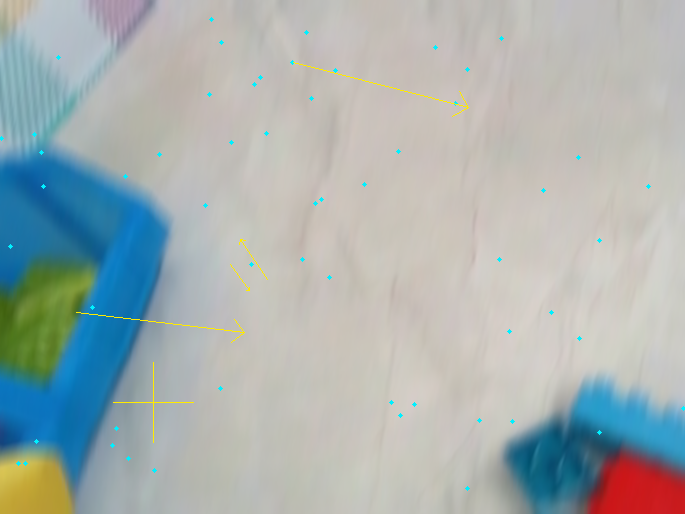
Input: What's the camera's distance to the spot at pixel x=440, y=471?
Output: about 12.5 inches
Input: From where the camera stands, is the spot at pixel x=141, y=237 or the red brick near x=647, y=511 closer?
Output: the red brick near x=647, y=511
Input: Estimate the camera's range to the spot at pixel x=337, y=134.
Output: about 19.5 inches
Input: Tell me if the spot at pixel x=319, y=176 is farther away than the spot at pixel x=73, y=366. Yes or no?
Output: yes
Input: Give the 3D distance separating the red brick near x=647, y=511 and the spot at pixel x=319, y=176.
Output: about 12.4 inches
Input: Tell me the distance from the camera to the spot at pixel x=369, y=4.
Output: about 23.3 inches
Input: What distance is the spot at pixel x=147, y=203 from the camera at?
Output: about 17.3 inches
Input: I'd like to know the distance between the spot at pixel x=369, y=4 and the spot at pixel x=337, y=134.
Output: about 6.8 inches
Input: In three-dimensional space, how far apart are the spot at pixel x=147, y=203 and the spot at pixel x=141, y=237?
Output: about 0.9 inches
